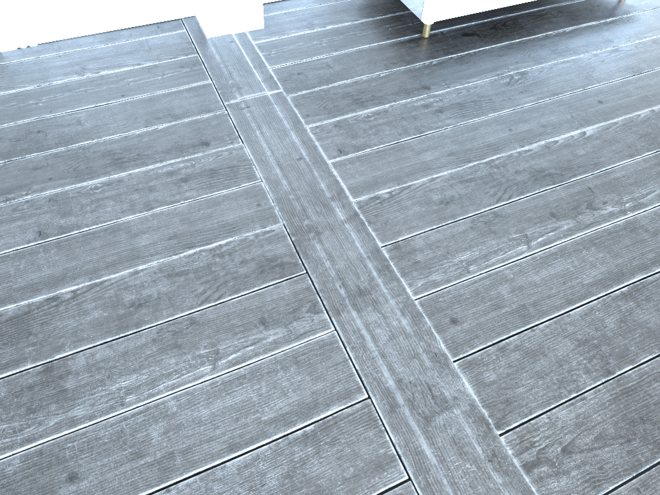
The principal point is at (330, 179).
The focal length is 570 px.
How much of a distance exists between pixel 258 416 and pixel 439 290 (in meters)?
0.53

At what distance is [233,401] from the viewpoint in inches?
46.8

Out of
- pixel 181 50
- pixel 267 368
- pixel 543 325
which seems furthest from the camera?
pixel 181 50

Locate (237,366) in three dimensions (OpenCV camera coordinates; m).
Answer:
(-0.20, 0.41, 1.24)

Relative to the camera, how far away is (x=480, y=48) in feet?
7.13

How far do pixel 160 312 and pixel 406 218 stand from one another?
0.68 metres

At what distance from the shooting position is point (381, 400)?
1202 mm

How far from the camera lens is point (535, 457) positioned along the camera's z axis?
114cm

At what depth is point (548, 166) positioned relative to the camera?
1.73 meters

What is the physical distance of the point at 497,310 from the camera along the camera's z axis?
1368mm

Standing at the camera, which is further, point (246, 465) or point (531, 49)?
point (531, 49)

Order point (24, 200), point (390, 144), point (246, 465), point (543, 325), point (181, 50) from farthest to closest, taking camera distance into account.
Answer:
1. point (181, 50)
2. point (390, 144)
3. point (24, 200)
4. point (543, 325)
5. point (246, 465)

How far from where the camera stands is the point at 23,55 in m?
2.02

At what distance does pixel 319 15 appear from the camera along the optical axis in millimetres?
2291

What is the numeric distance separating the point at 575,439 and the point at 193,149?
48.8 inches

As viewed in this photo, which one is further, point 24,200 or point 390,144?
point 390,144

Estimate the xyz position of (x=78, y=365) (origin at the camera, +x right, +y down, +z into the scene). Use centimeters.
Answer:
(-55, 40, 123)

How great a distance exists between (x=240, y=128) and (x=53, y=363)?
2.80ft

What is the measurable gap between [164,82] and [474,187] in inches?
42.9

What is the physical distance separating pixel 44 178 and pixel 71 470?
0.82m

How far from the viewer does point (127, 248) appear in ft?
4.76

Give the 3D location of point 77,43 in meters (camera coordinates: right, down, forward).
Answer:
(-0.93, -0.50, 2.08)
